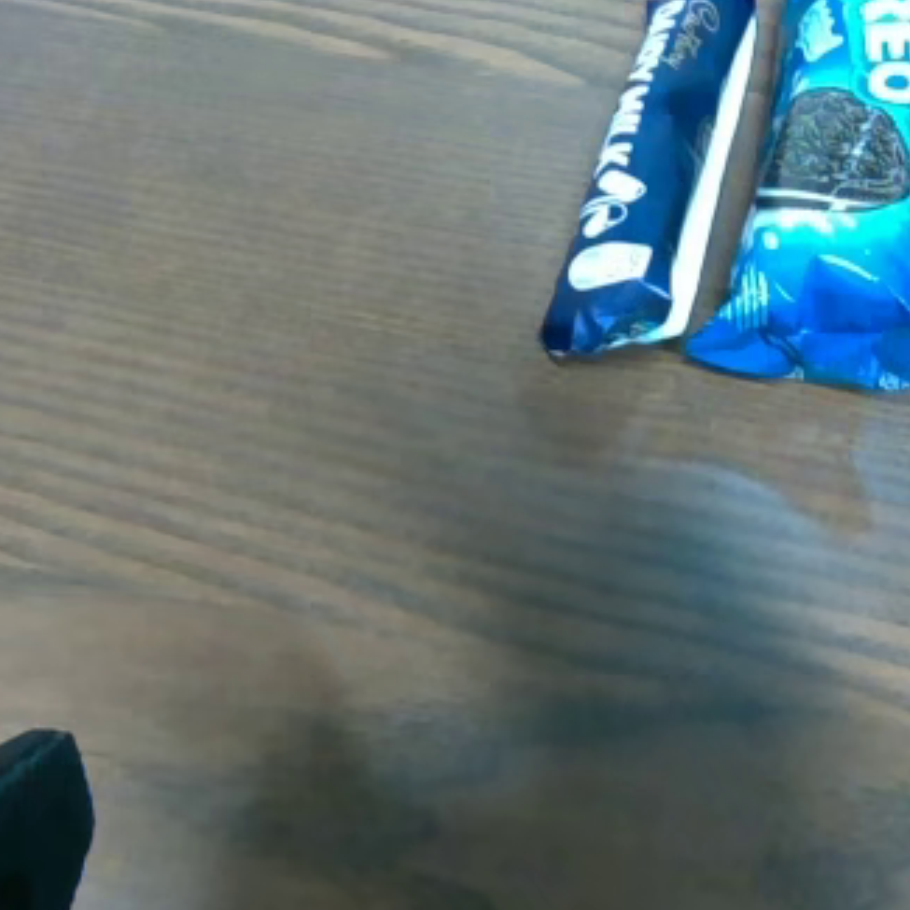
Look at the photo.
Operator: With depth held fixed, what translation aligns the gripper with the blue packet at <631, 278>? No need to be exact.
Robot: 3 centimetres right, then 2 centimetres up
Operator: how far away is the blue packet at <631, 278> from the camera in this shot
No need to be exact.
Robot: 21 centimetres
